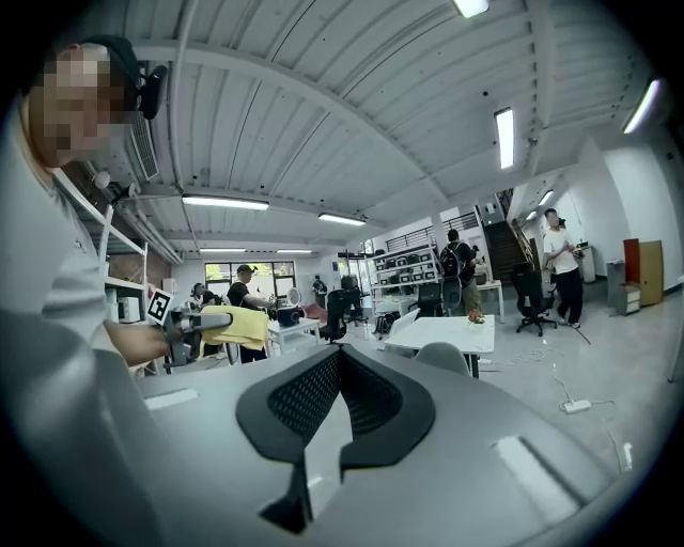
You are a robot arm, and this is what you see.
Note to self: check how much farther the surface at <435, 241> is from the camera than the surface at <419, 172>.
The surface at <435, 241> sits 1.53 m further back.

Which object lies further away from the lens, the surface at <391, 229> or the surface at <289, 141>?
I'd go with the surface at <391, 229>.

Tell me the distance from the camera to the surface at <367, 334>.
Somewhere near 3.42 m.

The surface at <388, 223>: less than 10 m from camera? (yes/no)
Yes

